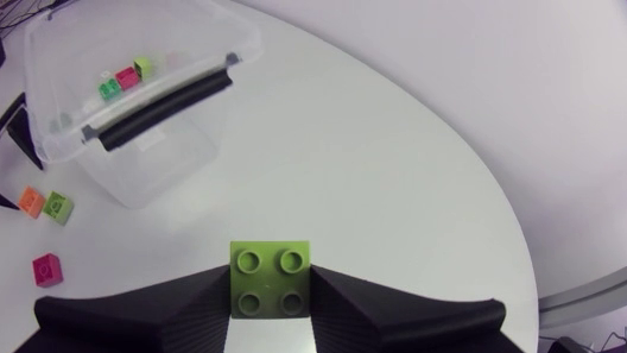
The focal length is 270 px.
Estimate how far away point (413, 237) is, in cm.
33.3
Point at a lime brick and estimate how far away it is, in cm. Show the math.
Position in the image: (268, 272)
Endpoints: (270, 241), (270, 319)
Size in the image = 319 - 241 = 78 px
Real size: about 3.0 cm
Distance = focal length * real size / size in the image = 270 * 3.0 / 78 = 10.4 cm
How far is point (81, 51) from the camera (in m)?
0.37
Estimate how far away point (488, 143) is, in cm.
42.7
